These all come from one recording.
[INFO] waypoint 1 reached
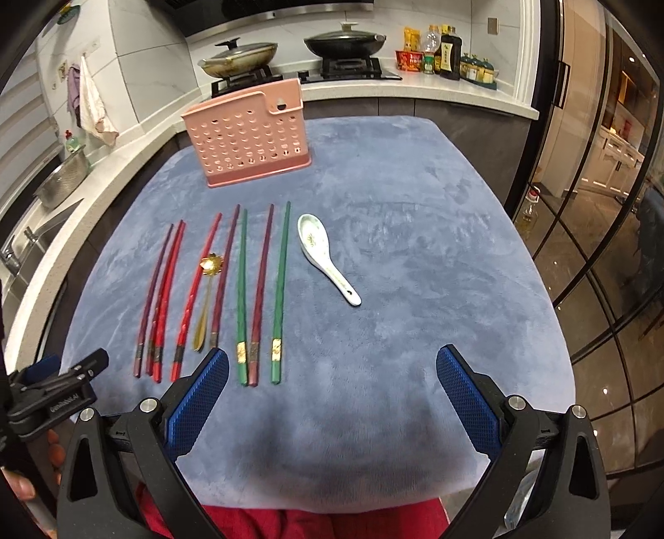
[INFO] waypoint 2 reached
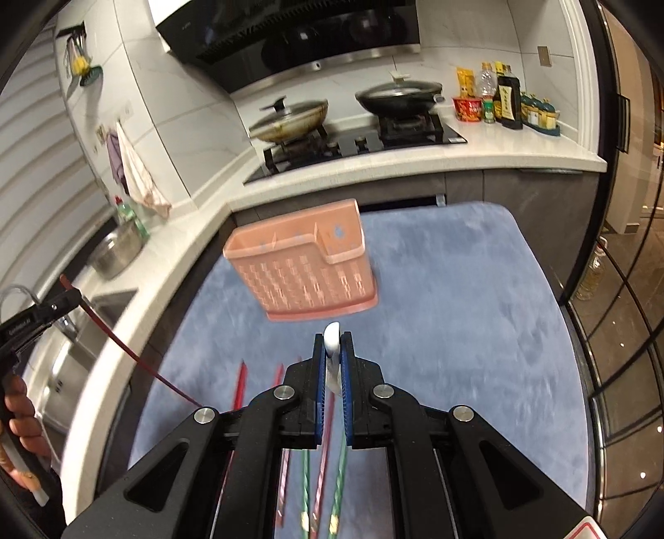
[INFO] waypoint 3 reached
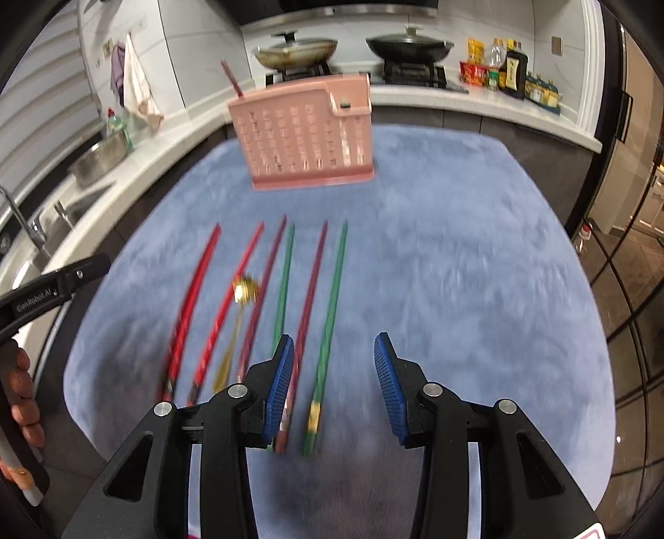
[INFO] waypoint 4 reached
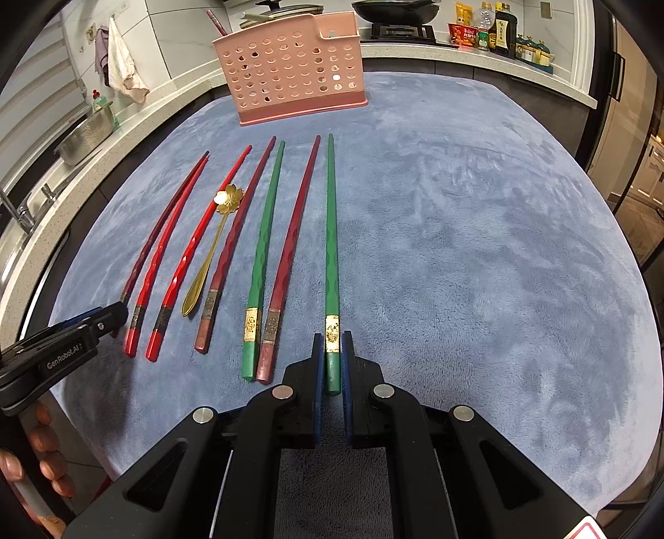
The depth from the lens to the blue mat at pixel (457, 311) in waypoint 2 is 33.0 centimetres.
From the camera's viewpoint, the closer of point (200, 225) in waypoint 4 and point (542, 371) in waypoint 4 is point (542, 371) in waypoint 4.
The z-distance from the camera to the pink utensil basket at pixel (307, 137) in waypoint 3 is 29.2 centimetres.
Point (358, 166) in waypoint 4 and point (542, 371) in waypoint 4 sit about 20.2 centimetres from each other.
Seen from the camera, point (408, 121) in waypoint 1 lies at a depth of 50.4 centimetres.
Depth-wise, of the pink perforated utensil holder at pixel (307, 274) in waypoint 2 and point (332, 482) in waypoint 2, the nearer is point (332, 482) in waypoint 2.
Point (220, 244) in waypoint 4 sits 17.7 centimetres from the camera.
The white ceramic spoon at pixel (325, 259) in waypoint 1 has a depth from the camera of 26.5 centimetres.
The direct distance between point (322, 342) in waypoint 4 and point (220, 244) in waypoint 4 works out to 11.3 centimetres.
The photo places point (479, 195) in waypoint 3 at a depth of 30.3 centimetres.
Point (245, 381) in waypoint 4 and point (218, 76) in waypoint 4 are 84.9 centimetres apart.
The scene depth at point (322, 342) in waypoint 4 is 11.8 centimetres.
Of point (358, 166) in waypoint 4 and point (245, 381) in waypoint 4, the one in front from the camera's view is point (245, 381) in waypoint 4.
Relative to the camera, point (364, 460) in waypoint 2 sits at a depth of 23.1 centimetres.
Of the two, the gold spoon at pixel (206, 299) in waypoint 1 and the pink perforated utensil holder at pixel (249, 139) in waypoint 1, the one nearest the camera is the gold spoon.
